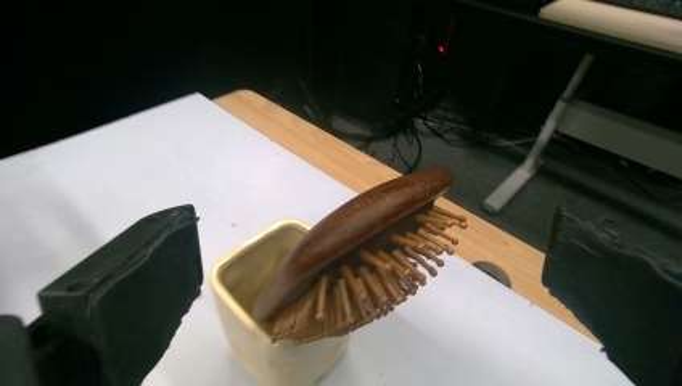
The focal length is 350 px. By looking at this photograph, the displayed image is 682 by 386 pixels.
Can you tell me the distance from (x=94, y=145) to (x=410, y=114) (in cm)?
152.0

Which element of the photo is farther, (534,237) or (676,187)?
(676,187)

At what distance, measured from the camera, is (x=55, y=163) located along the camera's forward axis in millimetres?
459

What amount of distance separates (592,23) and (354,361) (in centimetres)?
101.3

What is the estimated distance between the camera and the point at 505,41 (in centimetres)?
140.9

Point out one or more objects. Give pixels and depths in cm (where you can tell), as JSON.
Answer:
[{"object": "cup", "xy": [250, 338], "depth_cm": 21.7}, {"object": "brush", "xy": [362, 242]}]

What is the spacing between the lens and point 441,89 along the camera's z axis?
6.477 ft

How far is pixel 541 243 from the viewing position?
4.426 ft

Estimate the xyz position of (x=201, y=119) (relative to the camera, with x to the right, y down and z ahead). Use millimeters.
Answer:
(-222, -117, 559)

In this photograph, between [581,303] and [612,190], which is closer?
[581,303]

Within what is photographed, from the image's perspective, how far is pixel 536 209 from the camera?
1.477 m

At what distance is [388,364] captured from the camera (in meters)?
0.303

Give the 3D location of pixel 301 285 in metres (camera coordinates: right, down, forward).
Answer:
(-0.017, 0.040, 0.149)

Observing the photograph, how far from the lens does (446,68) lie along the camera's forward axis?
6.209 ft

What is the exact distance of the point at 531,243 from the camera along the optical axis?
4.408 ft

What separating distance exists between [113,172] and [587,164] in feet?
6.611

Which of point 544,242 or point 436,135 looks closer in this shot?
point 544,242

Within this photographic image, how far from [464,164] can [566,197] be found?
464 mm
